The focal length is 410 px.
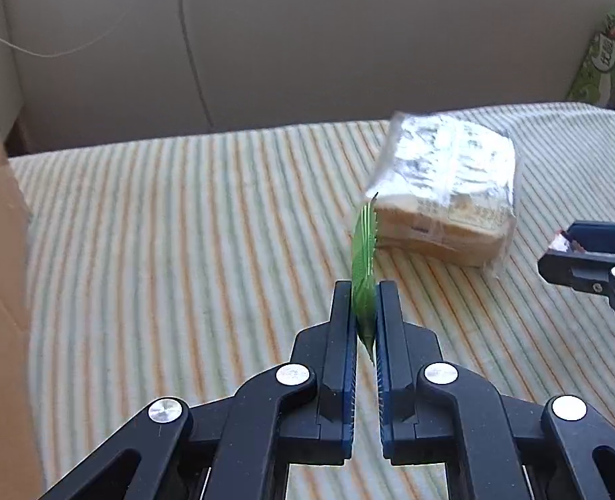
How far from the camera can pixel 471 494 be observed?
5.2 centimetres

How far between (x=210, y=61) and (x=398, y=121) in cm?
40.9

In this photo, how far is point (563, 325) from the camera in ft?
0.670

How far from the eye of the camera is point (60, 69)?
20.02 inches

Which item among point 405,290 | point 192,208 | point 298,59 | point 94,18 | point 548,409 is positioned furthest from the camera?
point 298,59

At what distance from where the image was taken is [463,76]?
0.708 metres

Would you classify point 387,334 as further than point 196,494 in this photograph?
Yes

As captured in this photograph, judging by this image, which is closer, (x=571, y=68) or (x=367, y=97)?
(x=367, y=97)

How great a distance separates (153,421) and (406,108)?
75.6 centimetres

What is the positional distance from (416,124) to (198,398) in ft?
0.715

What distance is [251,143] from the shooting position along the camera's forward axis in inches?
11.30

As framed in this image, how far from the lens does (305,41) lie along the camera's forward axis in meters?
0.580

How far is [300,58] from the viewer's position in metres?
0.601

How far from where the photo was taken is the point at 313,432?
75mm

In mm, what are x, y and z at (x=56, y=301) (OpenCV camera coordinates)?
(-137, 33, 194)

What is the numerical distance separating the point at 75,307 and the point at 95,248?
40mm

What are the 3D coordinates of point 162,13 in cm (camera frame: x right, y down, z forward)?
(-21.8, -32.2, 49.1)
